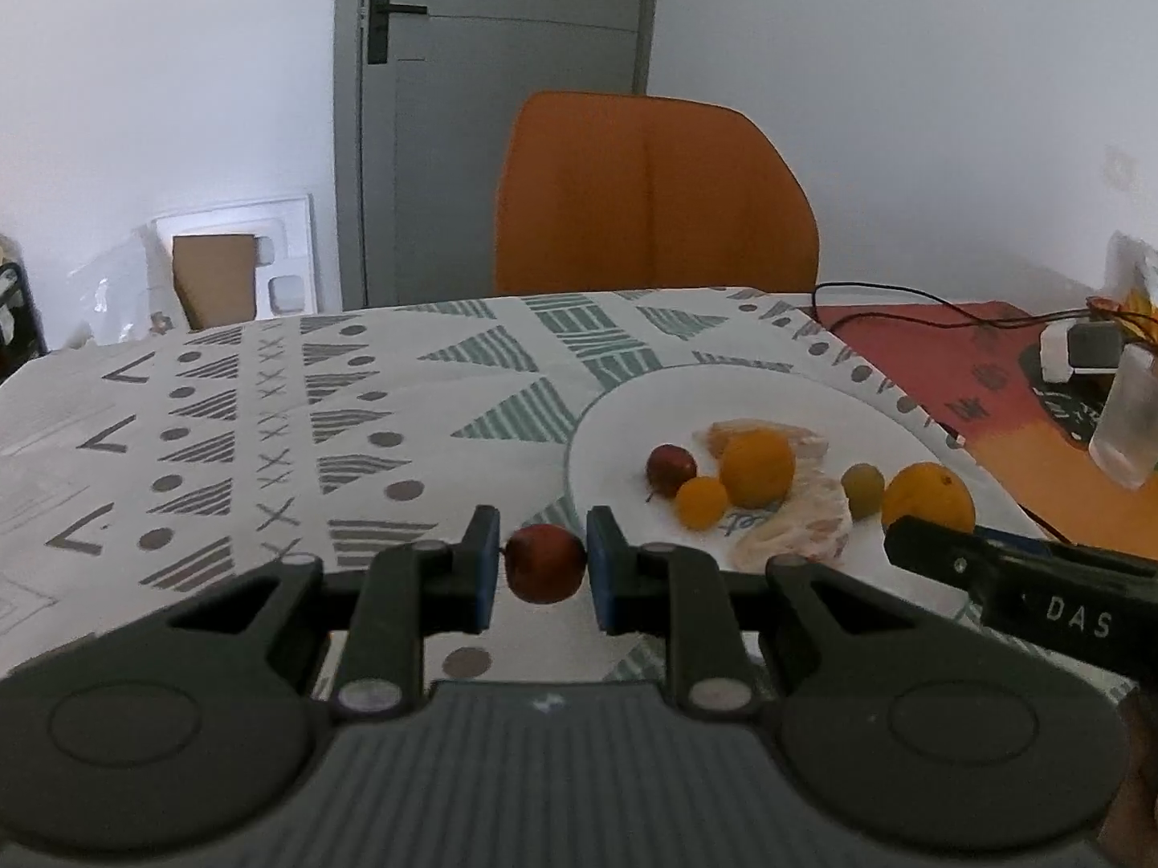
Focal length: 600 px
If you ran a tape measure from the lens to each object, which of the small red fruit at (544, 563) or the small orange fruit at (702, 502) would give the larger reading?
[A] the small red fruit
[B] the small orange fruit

B

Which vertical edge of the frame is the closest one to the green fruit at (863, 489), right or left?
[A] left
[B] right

B

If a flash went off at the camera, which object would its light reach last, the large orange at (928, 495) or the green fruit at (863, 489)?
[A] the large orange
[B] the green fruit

B

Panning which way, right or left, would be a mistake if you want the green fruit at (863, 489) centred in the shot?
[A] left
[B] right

A

